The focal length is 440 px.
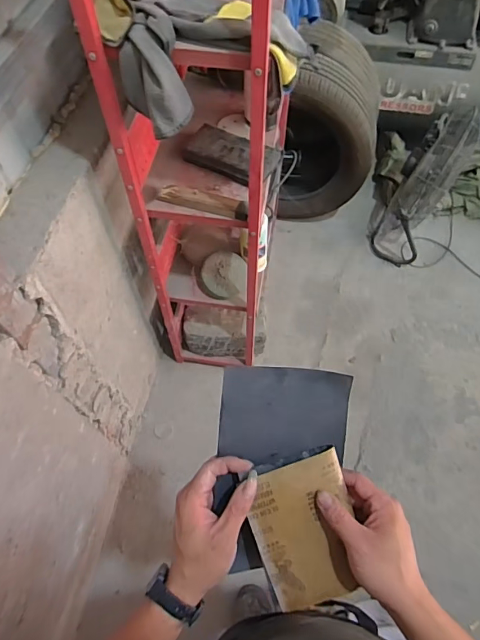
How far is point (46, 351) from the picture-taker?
0.929 meters

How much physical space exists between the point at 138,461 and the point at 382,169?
1.668 metres

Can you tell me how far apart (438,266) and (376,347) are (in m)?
0.513

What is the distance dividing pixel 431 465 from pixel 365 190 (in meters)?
1.264

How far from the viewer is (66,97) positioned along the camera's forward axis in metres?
1.045

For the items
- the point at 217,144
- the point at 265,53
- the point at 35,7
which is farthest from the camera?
the point at 217,144

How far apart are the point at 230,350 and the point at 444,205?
1.246 meters

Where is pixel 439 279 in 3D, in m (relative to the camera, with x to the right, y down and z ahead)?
(0.840, -0.172, 1.855)

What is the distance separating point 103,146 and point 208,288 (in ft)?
1.548

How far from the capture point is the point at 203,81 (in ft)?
4.146

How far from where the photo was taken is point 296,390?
1.557 feet

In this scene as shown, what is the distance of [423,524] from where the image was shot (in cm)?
140.0

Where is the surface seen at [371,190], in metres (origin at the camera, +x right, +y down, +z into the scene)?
(0.630, -0.619, 2.105)

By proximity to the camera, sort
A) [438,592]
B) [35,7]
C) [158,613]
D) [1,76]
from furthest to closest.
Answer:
[438,592] → [35,7] → [1,76] → [158,613]

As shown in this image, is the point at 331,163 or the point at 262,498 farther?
the point at 331,163

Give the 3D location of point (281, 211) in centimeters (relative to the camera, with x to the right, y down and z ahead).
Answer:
(18.9, -48.8, 197.9)

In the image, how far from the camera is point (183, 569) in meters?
0.418

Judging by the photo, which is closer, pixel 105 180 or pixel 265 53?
pixel 265 53

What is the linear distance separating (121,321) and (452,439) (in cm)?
116.0

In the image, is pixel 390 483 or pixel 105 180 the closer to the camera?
pixel 105 180

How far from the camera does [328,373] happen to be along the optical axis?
47.3 cm

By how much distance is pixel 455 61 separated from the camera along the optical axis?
181.4 centimetres

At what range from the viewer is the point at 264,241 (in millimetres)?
1256
